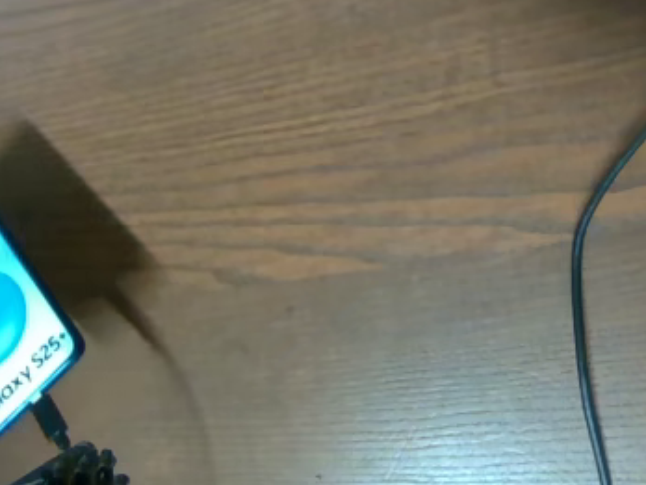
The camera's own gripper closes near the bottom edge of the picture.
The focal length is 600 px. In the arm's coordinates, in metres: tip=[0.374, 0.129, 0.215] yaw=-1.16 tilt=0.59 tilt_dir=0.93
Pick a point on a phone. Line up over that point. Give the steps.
Phone: at (0, 337)
Going straight down, the gripper lands at: (514, 360)
Offset right in the image ≈ -0.263 m
Offset up in the image ≈ 0.008 m
Image right, in the arm's axes = (cos(yaw), sin(yaw)) = (cos(-1.16), sin(-1.16)) = (0.399, -0.917)
Image up, in the arm's axes = (-sin(yaw), cos(yaw)) = (0.917, 0.399)
Move = offset right * image right + offset up * image up = -0.263 * (0.399, -0.917) + 0.008 * (0.917, 0.399) = (-0.098, 0.244) m
New position = tip + move = (0.374, 0.129) + (-0.098, 0.244) = (0.276, 0.373) m
Distance to move = sqrt((-0.098)^2 + 0.244^2) = 0.263 m
Lined up already (within 0.02 m)? 0.263 >= 0.02, so no
